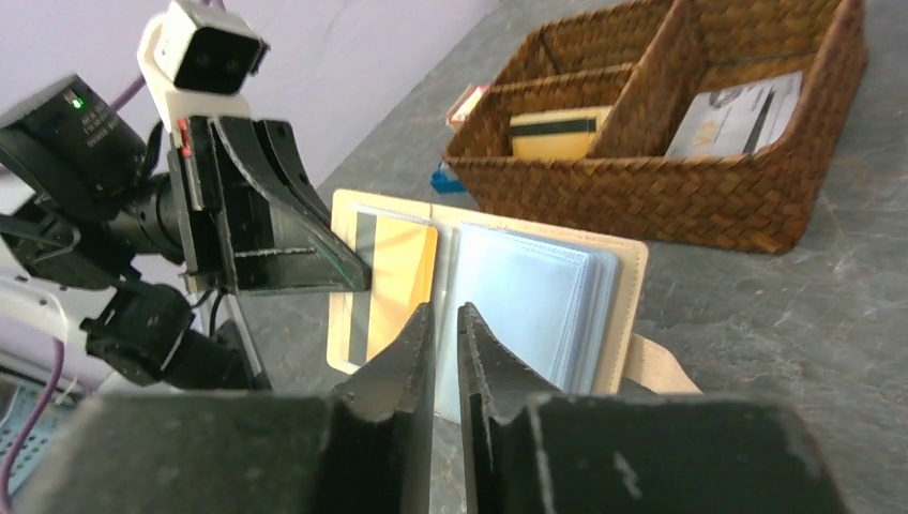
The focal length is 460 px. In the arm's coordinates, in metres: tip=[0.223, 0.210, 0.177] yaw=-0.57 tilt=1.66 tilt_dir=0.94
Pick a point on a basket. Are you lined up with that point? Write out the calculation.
Basket: pixel (723, 202)
Going straight down, the gripper lands at: (610, 476)
Offset right in the image ≈ 0.111 m
Offset up in the image ≈ 0.113 m
Image right, in the arm's axes = (cos(yaw), sin(yaw)) = (cos(-0.57), sin(-0.57)) = (0.842, -0.540)
Image up, in the arm's axes = (-sin(yaw), cos(yaw)) = (0.540, 0.842)
Move = offset right × image right + offset up × image up = 0.111 × (0.842, -0.540) + 0.113 × (0.540, 0.842) = (0.154, 0.035) m
Goal = tip + move = (0.223, 0.210) + (0.154, 0.035) = (0.377, 0.245) m
Distance to move = √(0.154² + 0.035²) = 0.158 m
Lined up (within 0.02 m)? 0.158 ≥ 0.02, so no
